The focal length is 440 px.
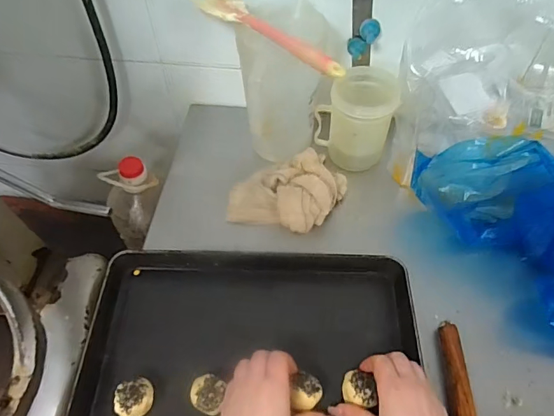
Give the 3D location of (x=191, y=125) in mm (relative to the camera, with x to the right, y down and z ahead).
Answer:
(-155, -147, 801)

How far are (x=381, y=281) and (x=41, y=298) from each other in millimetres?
653

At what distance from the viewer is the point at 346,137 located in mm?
682

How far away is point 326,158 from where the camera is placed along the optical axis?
73.8 centimetres

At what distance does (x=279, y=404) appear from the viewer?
0.436 meters

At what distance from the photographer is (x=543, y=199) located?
56.6 centimetres

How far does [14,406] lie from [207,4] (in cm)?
62.6

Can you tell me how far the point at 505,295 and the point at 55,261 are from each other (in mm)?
823

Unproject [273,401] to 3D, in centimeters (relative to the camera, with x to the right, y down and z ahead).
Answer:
(-0.4, 19.7, 43.8)

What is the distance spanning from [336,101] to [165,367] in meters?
0.440

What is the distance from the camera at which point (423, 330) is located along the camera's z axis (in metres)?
0.568

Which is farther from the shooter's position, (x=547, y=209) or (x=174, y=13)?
(x=174, y=13)

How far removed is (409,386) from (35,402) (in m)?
0.654

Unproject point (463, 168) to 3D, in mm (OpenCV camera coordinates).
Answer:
(241, -51, 572)

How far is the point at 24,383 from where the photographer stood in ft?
2.097

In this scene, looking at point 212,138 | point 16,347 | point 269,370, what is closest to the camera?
point 269,370

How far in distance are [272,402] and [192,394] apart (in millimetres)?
103

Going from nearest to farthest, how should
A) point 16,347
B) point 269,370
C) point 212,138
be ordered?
point 269,370 < point 16,347 < point 212,138

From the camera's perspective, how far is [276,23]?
0.663 metres

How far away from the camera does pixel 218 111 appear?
0.821m

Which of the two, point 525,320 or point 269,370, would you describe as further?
point 525,320

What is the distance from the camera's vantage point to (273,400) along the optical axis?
438mm

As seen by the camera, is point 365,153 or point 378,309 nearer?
point 378,309
